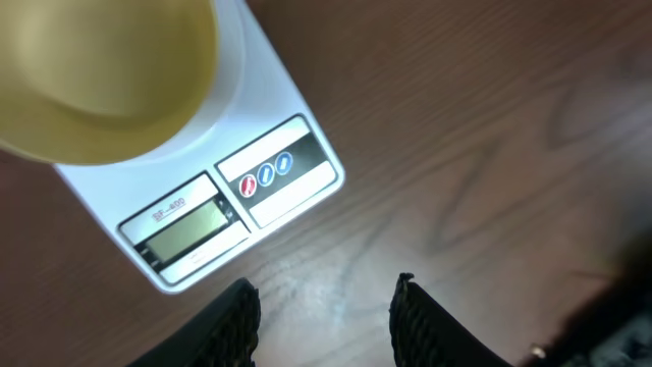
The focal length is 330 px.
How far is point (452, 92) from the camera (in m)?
0.265
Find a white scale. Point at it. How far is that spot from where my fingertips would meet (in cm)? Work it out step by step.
Where the fingertips would meet: at (325, 300), depth: about 9.5 cm
White scale: at (186, 203), depth: about 21.6 cm
Ahead = object depth - fingertip depth = 21.6 - 9.5 = 12.1 cm
Right of the fingertips: about -9.2 cm
Down from the fingertips: about -2.1 cm
Straight-line distance = sqrt(ahead^2 + right^2 + down^2) = sqrt(12.1^2 + (-9.2)^2 + (-2.1)^2) = 15.3 cm
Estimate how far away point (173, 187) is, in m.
0.212
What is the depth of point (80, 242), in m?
0.225
